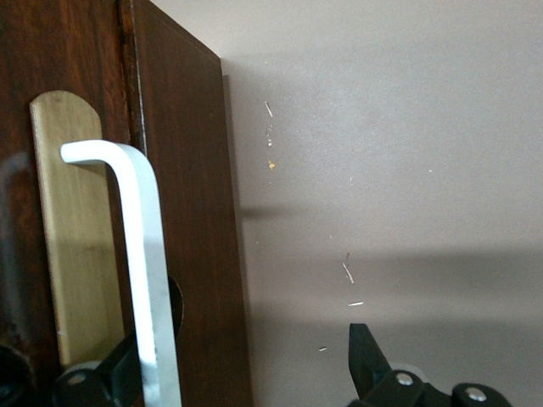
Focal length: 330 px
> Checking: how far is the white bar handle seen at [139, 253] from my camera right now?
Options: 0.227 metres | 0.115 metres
0.115 metres
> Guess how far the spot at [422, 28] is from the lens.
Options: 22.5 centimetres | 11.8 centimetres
22.5 centimetres
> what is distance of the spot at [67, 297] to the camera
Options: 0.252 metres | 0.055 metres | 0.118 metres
0.118 metres
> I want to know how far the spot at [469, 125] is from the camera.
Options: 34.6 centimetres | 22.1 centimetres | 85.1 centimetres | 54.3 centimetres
22.1 centimetres
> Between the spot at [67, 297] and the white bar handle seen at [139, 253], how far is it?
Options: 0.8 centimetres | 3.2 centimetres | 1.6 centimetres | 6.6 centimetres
3.2 centimetres
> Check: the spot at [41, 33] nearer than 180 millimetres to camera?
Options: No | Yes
Yes
